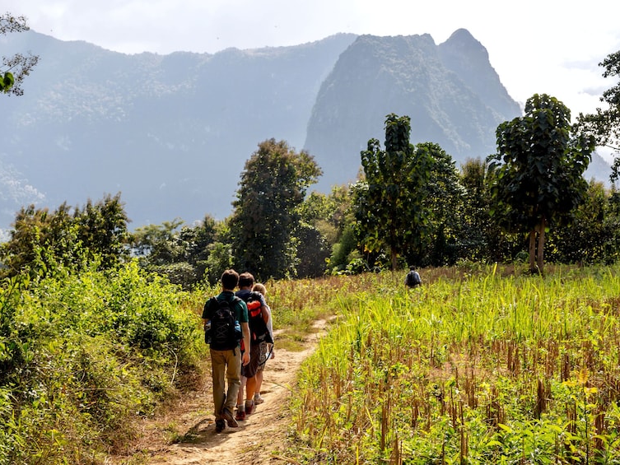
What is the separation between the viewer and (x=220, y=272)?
44.0 meters

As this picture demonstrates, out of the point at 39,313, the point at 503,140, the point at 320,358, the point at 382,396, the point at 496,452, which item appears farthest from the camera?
the point at 503,140

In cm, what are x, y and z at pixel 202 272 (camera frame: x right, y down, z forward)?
(-1094, 405, 5126)

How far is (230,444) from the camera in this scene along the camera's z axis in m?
6.44

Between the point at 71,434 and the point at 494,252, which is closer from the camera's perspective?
the point at 71,434

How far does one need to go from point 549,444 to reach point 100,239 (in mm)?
35622

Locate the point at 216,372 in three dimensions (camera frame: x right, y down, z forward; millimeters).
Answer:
(-1316, 1989, 7086)

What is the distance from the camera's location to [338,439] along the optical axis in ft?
15.6

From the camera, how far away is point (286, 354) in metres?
11.7

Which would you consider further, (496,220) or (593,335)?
(496,220)

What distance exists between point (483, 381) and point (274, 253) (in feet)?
123

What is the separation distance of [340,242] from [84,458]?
4752cm

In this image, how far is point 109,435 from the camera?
20.7 ft

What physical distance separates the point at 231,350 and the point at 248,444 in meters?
1.34

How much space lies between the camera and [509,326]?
22.9 feet

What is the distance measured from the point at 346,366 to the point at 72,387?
3.48m

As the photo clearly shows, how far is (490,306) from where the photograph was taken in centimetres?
826

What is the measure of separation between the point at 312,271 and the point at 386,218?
36192mm

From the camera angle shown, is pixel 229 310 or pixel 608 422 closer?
pixel 608 422

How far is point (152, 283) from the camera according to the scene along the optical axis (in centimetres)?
1017

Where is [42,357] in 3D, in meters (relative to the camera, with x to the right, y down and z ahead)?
(-3.15, 1.47, 5.97)

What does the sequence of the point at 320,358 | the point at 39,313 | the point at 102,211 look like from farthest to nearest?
the point at 102,211
the point at 320,358
the point at 39,313

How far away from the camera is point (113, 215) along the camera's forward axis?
35.9m
